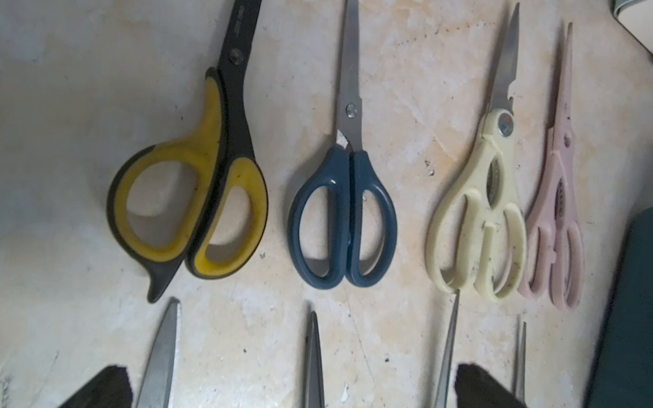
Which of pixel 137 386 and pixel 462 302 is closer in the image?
pixel 137 386

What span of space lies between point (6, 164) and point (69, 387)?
0.087 meters

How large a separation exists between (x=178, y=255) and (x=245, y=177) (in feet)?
0.142

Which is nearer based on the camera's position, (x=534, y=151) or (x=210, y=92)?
(x=210, y=92)

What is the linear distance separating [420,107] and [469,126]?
0.146 ft

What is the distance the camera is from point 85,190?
0.441 feet

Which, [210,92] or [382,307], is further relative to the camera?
[382,307]

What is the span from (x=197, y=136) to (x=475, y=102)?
0.190 m

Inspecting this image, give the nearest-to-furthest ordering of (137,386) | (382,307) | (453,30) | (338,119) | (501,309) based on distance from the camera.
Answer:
(137,386) < (338,119) < (382,307) < (453,30) < (501,309)

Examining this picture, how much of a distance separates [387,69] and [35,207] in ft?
0.614

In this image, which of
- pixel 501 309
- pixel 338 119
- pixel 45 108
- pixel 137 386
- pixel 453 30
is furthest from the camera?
pixel 501 309

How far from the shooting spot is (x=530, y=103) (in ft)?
0.896

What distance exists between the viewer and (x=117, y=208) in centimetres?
12.6

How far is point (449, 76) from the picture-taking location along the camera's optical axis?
23.2 cm

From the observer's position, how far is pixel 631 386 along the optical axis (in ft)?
0.955

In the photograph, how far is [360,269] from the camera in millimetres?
200

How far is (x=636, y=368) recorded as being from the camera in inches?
11.49

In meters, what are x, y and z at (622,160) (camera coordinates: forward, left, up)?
(0.338, -0.270, 0.039)

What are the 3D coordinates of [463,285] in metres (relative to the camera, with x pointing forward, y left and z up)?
(0.222, -0.084, -0.047)

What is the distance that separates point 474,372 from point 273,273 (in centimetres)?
10.4

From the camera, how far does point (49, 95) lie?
5.01 inches

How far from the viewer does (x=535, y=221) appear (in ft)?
0.868

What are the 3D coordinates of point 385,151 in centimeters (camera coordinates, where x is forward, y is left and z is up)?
(20.8, -3.4, 3.0)
